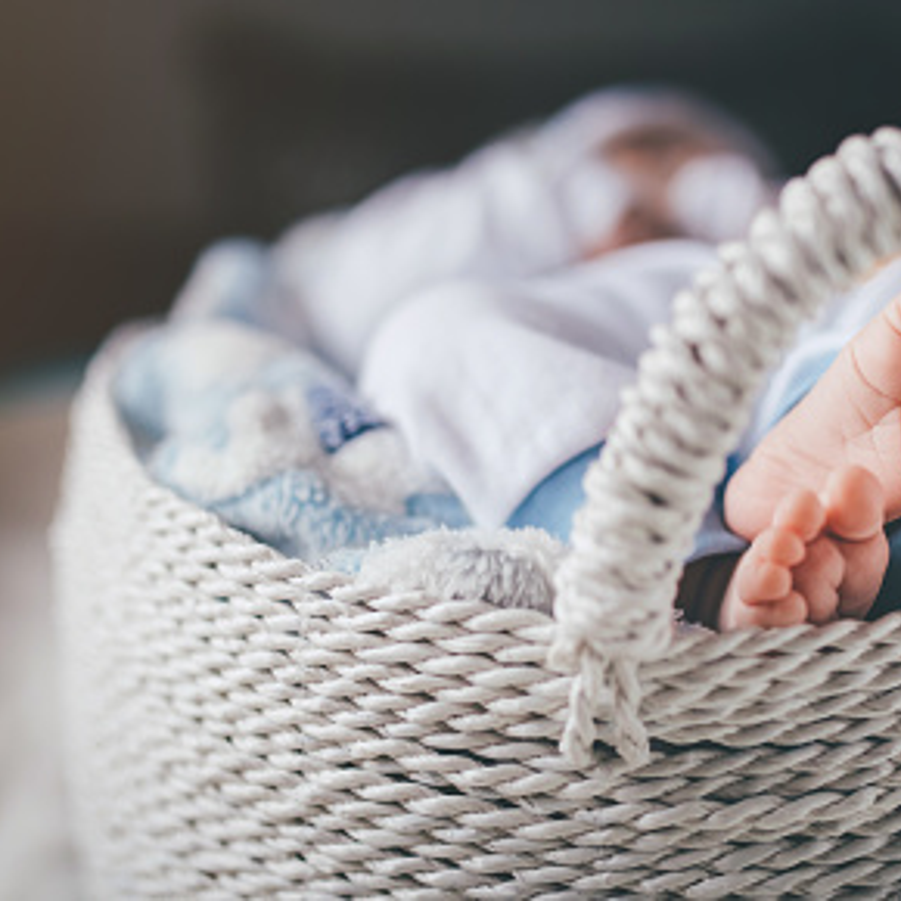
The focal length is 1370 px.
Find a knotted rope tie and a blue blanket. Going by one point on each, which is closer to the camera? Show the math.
Knotted rope tie: pixel (601, 700), depth ≈ 33.3 cm
Blue blanket: pixel (383, 495), depth ≈ 45.4 cm
Compare the depths: 33.3 < 45.4
Closer: knotted rope tie
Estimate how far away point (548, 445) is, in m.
0.437
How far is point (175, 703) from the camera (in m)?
0.423
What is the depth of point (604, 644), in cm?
32.4
